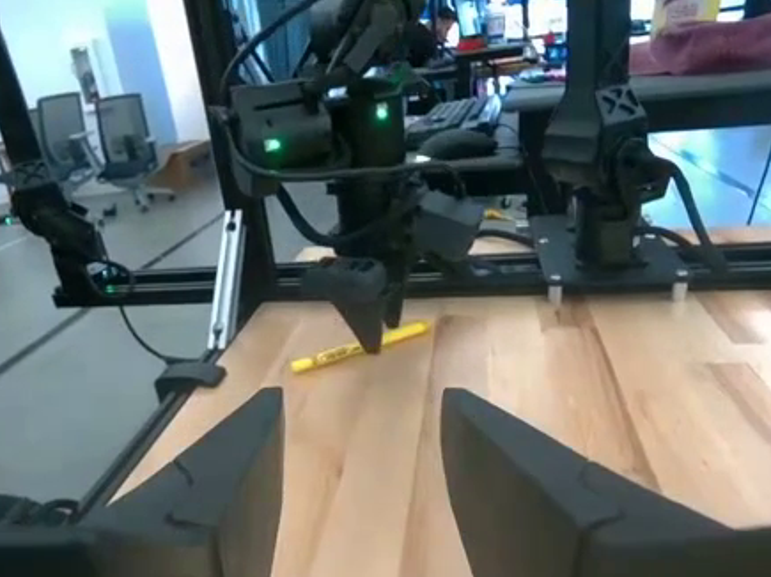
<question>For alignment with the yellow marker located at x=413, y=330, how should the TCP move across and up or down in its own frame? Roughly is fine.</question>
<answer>8 cm right, 14 cm down.</answer>
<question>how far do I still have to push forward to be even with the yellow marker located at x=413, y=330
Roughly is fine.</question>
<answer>~39 cm.</answer>
